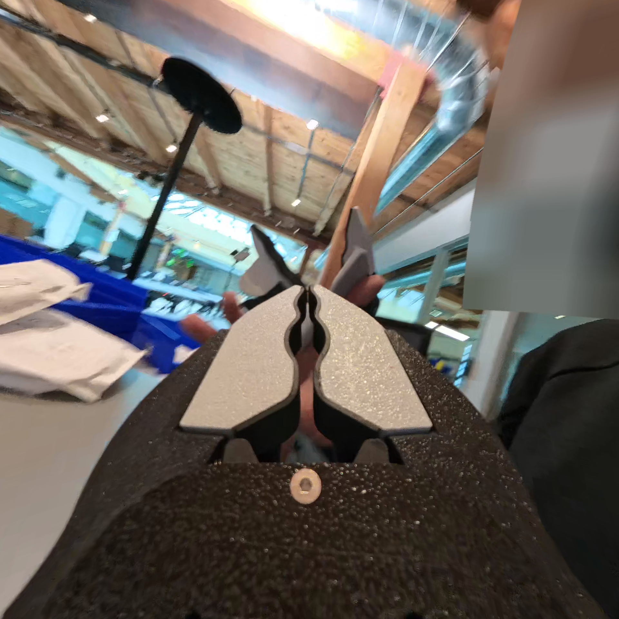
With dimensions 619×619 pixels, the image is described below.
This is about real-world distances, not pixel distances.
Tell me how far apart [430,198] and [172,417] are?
4266mm

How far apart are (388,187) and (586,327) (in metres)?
2.774

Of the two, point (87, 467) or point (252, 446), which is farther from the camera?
point (87, 467)

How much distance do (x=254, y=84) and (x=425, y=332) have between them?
7.759 ft

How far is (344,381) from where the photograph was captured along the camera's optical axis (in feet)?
0.246

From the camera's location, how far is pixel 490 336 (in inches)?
74.33

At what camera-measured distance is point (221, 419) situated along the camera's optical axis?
0.212ft

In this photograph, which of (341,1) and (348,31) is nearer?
(341,1)

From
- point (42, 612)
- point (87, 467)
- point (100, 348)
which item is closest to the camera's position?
point (42, 612)

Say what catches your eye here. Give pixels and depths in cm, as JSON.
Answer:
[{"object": "black lamp stand", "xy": [201, 97], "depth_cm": 128.0}, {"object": "blue box", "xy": [100, 291], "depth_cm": 60.1}]

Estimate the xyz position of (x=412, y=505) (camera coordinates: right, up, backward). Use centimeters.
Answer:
(1.8, -3.5, -4.7)

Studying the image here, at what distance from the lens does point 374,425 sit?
64mm

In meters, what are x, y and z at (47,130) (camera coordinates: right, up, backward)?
(-4.869, 3.329, -4.827)

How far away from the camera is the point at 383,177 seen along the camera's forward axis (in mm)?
1672

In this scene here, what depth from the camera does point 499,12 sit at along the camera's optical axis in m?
1.540

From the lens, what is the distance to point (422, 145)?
2083mm

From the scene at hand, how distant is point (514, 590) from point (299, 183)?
5.224 m

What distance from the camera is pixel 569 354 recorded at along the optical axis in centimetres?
25.9
